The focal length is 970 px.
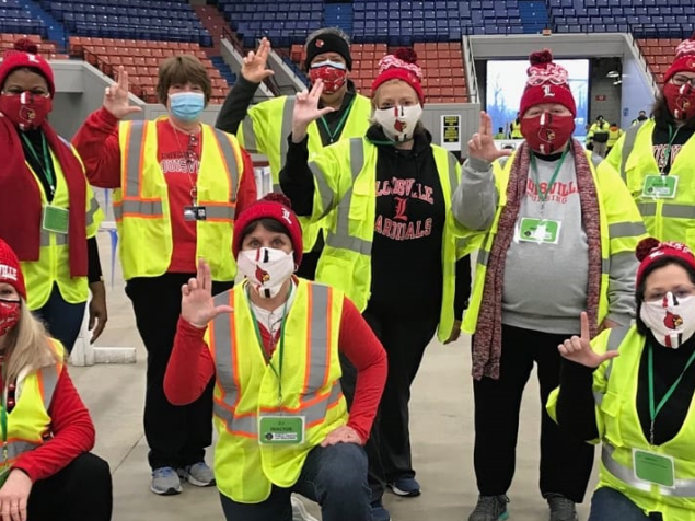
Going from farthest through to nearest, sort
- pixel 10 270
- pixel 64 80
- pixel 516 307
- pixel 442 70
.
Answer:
pixel 442 70 → pixel 64 80 → pixel 516 307 → pixel 10 270

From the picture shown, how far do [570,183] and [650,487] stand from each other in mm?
1127

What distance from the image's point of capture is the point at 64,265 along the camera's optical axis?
3.67 metres

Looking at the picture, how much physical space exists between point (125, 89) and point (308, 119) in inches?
31.6

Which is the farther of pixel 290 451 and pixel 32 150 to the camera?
pixel 32 150

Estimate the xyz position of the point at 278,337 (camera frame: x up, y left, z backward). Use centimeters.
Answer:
(-24, 21, -301)

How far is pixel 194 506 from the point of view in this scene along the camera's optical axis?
3.93m

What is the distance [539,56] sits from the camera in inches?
136

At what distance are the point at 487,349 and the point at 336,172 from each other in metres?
0.85

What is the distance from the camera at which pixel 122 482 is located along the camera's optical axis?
167 inches

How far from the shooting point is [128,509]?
392 cm

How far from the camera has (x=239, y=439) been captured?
2.98 metres

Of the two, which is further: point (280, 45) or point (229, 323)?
point (280, 45)

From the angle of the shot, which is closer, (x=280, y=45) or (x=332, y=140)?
(x=332, y=140)

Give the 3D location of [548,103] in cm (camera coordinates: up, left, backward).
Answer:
(54, -69, -335)

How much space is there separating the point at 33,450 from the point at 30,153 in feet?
4.07

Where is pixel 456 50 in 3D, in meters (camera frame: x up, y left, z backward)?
(6.17, -3.22, -28.70)

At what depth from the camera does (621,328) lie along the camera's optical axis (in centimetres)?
294

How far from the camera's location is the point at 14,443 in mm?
2765

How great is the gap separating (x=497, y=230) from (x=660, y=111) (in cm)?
125

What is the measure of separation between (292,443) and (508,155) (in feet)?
4.50

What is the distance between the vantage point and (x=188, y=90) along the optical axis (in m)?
4.01

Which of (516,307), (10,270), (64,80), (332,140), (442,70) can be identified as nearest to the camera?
(10,270)
